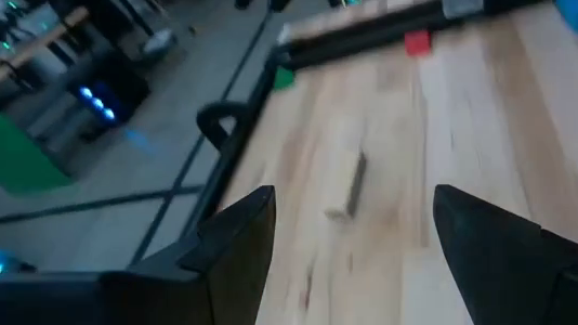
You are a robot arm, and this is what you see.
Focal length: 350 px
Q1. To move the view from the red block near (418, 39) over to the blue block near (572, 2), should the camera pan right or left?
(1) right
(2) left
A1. (1)

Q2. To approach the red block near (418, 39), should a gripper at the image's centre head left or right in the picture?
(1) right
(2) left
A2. (1)

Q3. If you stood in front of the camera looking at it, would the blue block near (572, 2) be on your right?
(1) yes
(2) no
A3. (2)

